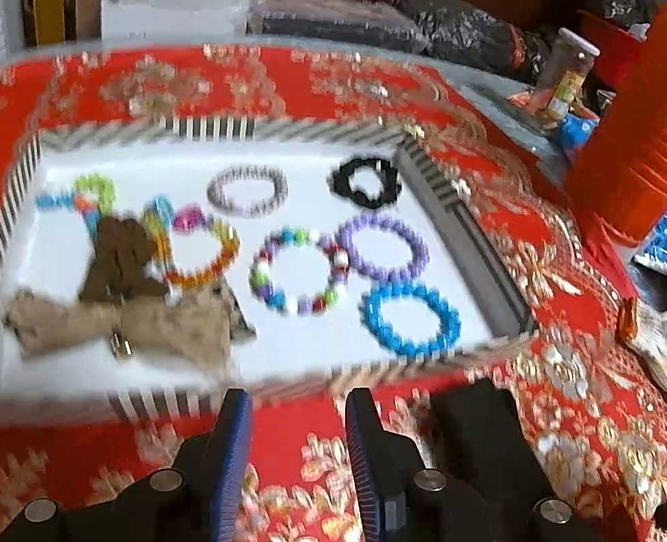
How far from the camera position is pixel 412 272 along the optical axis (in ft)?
0.971

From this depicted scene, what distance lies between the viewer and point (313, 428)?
210mm

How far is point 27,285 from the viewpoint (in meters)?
0.214

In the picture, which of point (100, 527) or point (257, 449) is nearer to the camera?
point (100, 527)

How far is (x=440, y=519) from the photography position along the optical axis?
0.065 m

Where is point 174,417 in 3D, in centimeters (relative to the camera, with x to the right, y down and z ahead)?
(-8.0, 7.4, 19.3)

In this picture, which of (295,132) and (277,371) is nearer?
(277,371)

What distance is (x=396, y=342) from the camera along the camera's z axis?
0.250 meters

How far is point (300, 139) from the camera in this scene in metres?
0.351

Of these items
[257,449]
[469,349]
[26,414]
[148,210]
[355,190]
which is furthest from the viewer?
[355,190]

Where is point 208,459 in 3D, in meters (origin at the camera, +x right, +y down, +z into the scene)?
(-0.028, 0.042, 0.084)

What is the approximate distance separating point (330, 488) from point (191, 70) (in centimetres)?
47.7

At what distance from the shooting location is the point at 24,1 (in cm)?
76.3

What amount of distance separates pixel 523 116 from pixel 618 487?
584mm

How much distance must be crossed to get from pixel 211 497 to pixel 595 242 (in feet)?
1.475

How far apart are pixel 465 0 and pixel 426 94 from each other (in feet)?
2.684

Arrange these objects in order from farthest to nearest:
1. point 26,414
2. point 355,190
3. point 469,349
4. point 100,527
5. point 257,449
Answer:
1. point 355,190
2. point 469,349
3. point 257,449
4. point 26,414
5. point 100,527

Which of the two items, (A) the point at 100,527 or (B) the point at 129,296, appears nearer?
(A) the point at 100,527

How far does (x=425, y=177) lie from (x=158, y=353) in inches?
10.35

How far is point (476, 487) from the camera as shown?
0.182m

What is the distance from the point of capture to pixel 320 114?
0.439 m

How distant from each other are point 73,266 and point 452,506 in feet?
0.838

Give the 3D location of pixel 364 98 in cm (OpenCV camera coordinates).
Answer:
(4.1, -21.7, 49.7)
